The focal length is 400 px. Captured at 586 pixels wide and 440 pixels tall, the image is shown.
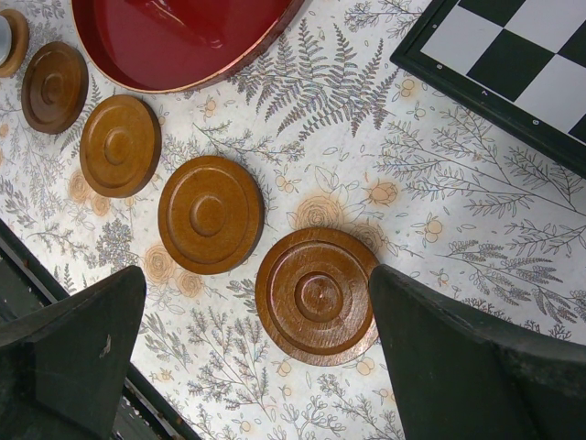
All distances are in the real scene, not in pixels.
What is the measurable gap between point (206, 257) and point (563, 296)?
26.9 cm

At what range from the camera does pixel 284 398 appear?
1.100 feet

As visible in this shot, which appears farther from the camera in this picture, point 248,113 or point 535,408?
point 248,113

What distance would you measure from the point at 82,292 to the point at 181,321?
28.6 centimetres

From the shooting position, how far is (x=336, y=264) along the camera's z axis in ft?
1.03

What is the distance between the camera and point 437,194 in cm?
29.8

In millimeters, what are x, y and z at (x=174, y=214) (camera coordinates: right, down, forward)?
(-114, -5, 372)

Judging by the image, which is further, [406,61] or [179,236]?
[179,236]

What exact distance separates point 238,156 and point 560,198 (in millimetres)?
245

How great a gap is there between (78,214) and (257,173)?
0.23 metres

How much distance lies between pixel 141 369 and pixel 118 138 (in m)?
0.24

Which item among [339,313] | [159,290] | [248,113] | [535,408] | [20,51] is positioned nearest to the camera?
[535,408]

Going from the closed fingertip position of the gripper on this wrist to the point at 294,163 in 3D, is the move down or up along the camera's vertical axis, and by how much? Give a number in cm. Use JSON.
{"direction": "up", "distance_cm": 6.8}

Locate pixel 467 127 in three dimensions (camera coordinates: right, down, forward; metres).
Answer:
(0.123, -0.065, 0.292)

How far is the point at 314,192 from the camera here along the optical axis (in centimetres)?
33.3

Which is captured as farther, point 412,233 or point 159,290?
point 159,290

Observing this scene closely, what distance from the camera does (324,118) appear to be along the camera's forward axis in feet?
1.09

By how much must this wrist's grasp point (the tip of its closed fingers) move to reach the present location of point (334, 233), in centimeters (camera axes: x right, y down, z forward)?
(4.6, -1.0, 16.6)

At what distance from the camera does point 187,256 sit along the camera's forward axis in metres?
0.37

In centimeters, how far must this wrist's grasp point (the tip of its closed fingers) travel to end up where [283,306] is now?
18.8

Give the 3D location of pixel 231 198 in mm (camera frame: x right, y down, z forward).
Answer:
(-56, -19, 351)

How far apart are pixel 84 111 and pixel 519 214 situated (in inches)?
17.45

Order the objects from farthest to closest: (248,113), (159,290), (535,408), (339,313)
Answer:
(159,290)
(248,113)
(339,313)
(535,408)

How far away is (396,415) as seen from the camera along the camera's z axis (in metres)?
0.30

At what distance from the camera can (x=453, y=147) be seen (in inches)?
11.62

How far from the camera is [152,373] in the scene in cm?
38.9

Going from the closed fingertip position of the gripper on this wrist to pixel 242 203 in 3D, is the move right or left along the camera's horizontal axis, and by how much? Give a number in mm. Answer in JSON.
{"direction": "left", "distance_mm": 31}
